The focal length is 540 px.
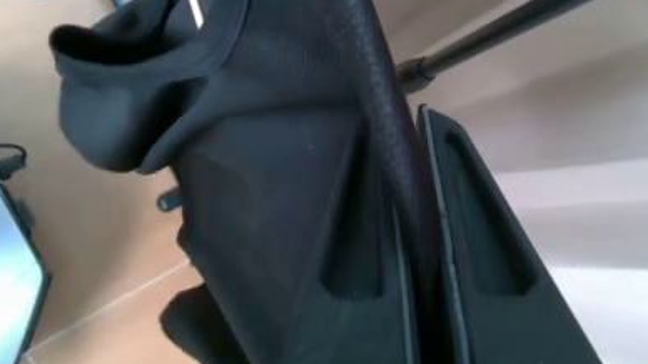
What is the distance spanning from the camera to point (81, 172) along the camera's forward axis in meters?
1.163

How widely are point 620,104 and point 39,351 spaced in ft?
3.749

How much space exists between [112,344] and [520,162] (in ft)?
2.966

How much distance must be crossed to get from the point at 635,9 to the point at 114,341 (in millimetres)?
1124

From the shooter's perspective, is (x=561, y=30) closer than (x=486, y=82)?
Yes

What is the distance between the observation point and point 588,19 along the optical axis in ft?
1.984

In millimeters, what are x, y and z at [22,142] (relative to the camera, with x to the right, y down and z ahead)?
(-611, -82, 1135)

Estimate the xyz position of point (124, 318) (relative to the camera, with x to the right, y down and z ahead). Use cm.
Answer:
(-41.7, 28.6, 118.5)

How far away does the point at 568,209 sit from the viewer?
77.4cm

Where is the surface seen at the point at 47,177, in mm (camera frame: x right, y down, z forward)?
(-563, -10, 1144)

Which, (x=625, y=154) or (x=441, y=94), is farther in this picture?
(x=441, y=94)

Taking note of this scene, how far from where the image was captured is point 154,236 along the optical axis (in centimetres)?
120.6

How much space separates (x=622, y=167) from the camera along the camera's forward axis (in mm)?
654

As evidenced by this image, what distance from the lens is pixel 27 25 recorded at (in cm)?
114.6

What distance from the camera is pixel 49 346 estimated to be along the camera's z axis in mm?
1138

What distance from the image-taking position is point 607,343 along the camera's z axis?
0.841 m

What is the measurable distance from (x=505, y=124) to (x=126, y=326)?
0.882 m

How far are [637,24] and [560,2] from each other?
0.269m

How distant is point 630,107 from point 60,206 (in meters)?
1.063

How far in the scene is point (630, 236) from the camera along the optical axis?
0.702 m
